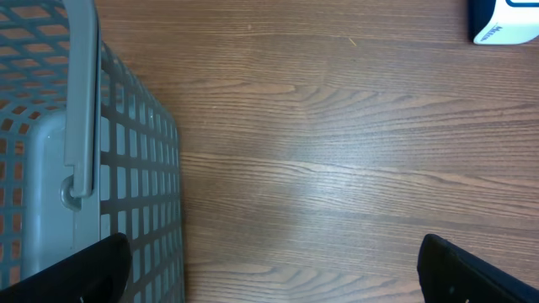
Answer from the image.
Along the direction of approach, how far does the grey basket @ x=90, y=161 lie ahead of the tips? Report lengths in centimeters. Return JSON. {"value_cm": 7.4}
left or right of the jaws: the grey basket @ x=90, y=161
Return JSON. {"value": "left"}
